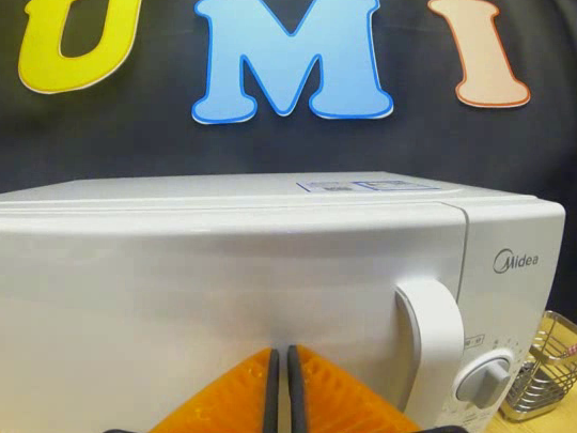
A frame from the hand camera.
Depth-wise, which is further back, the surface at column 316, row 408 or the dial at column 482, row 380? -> In terms of distance to the camera, between the surface at column 316, row 408 and the dial at column 482, row 380 the larger belongs to the dial at column 482, row 380.
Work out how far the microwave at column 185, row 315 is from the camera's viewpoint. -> In camera coordinates, the microwave at column 185, row 315 has a depth of 5.1 inches.
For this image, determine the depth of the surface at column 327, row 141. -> The distance from the camera to the surface at column 327, row 141 comes out to 22.2 inches.
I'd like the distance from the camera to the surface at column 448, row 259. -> The surface at column 448, row 259 lies at roughly 5.4 inches from the camera.
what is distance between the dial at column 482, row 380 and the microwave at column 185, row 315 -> The distance from the dial at column 482, row 380 to the microwave at column 185, row 315 is 6.3 inches.
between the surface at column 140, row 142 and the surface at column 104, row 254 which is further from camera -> Of the two, the surface at column 140, row 142 and the surface at column 104, row 254, the farther is the surface at column 140, row 142.
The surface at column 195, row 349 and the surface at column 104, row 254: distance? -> Going straight from the surface at column 195, row 349 to the surface at column 104, row 254 covers 2.3 inches.
